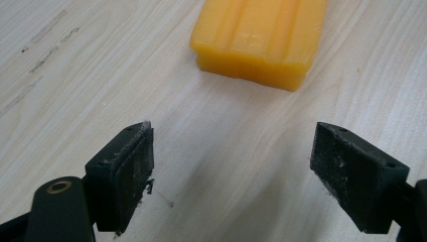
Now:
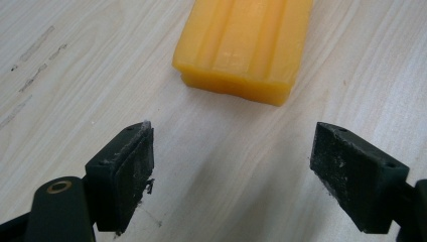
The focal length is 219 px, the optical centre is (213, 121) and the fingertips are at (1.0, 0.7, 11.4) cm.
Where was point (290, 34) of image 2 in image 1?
[308, 17]
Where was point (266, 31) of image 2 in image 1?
[284, 14]
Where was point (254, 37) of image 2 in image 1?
[272, 19]
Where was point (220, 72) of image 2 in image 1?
[237, 52]
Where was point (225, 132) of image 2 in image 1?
[238, 115]
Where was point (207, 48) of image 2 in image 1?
[225, 29]
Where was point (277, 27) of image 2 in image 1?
[295, 10]
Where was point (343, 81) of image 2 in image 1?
[357, 68]
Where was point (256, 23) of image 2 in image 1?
[275, 6]
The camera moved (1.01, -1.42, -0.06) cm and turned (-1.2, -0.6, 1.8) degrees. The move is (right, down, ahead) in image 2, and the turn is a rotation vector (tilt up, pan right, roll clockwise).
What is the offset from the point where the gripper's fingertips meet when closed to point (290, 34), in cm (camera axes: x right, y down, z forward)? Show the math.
In image 1: (308, 17)
Lens distortion: small
Without the rotation = (308, 17) rotated by (1.2, 0.6, -1.8) degrees = (308, 8)
Parallax in y = 8 − 34 = -26 px
Pixels from centre = 8 − 121 = -113 px
Depth = (focal length × move down − pixels from centre × move ahead) / parallax = (219 × (-1.42) − (-113) × (-0.06)) / (-26) = (-310.98 − 6.78) / (-26) = -317.76 / (-26) = 12.2 cm
Right of the camera = (x − centre x) × depth / focal length = (290 − 213) × 12.2 / 219 = 4.3 cm
Down from the camera = (y − centre y) × depth / focal length = (34 − 121) × 12.2 / 219 = -4.8 cm
From the fingertips = (right, down, depth) − fingertips = (4.3, -4.8, 12.2) − (1.0, 0.7, 11.4) = (3.3, -5.5, 0.8) cm
Would closing now pinch that exact spot? no
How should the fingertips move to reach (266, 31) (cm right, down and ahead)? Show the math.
In image 1: (284, 14)
Lens distortion: small
Without the rotation = (284, 14) rotated by (1.2, 0.6, -1.8) degrees = (284, 6)
Parallax in y = 6 − 31 = -25 px
Pixels from centre = 6 − 121 = -115 px
Depth = (focal length × move down − pixels from centre × move ahead) / parallax = (219 × (-1.42) − (-115) × (-0.06)) / (-25) = (-310.98 − 6.9) / (-25) = -317.88 / (-25) = 12.7 cm
Right of the camera = (x − centre x) × depth / focal length = (266 − 213) × 12.7 / 219 = 3.1 cm
Down from the camera = (y − centre y) × depth / focal length = (31 − 121) × 12.7 / 219 = -5.2 cm
From the fingertips = (right, down, depth) − fingertips = (3.1, -5.2, 12.7) − (1.0, 0.7, 11.4) = (2.1, -5.9, 1.3) cm
Would closing now pinch that exact spot? no
